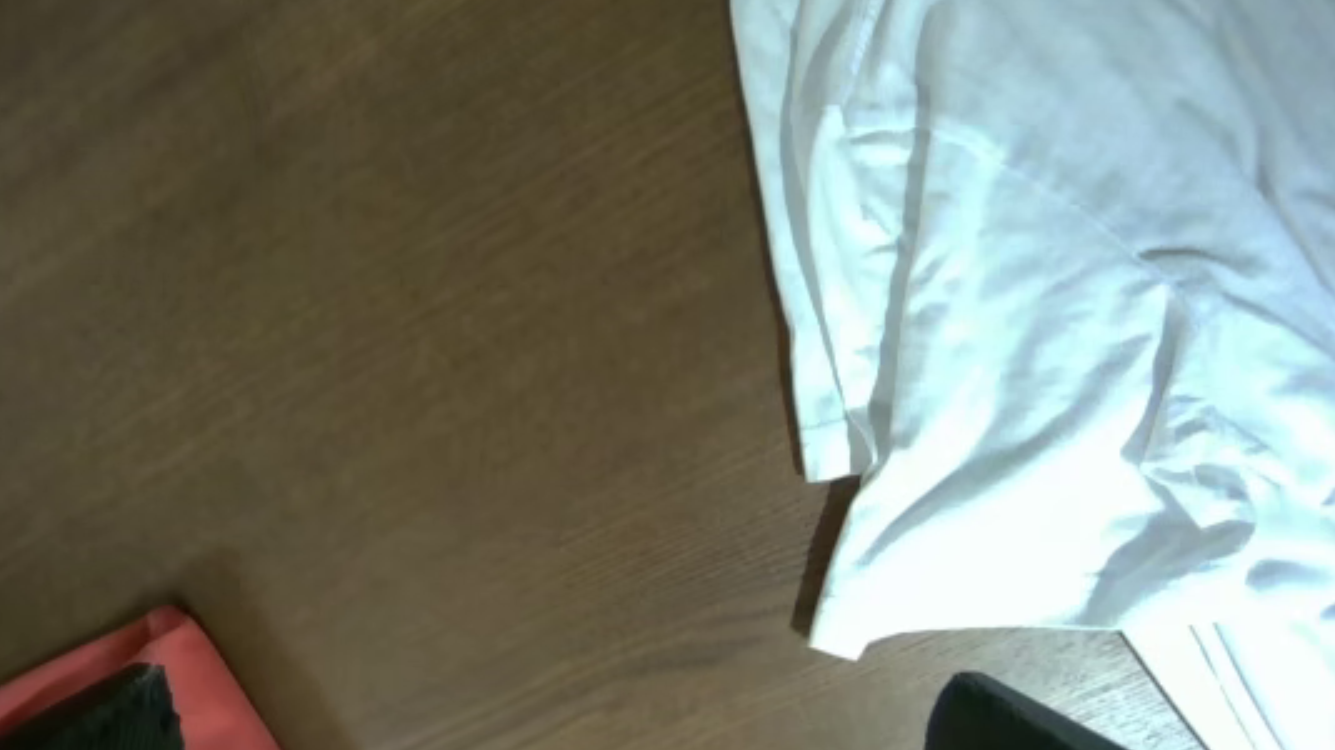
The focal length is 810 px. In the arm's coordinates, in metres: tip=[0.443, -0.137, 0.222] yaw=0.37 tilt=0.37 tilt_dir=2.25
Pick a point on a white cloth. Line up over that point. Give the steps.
White cloth: at (1056, 138)
Where the gripper would land: (622, 454)
Error right in the image ≈ 0.152 m
Error up in the image ≈ 0.117 m
Image right, in the arm's axes = (cos(yaw), sin(yaw)) = (cos(0.37), sin(0.37)) = (0.932, 0.362)
Image up, in the arm's axes = (-sin(yaw), cos(yaw)) = (-0.362, 0.932)
Move = error right · image right + error up · image up = 0.152 · (0.932, 0.362) + 0.117 · (-0.362, 0.932) = (0.099, 0.164) m
Target = tip + move = (0.443, -0.137) + (0.099, 0.164) = (0.542, 0.027) m
Distance to move = √(0.099² + 0.164²) = 0.192 m
Already lined up (within 0.02 m)? 0.192 ≥ 0.02, so no
